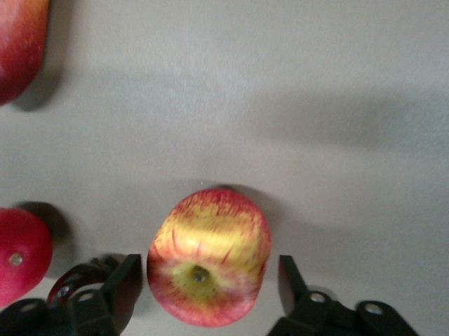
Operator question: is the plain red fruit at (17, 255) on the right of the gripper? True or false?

False.

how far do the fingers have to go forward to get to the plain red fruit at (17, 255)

28 millimetres.

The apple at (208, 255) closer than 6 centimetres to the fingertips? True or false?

True.

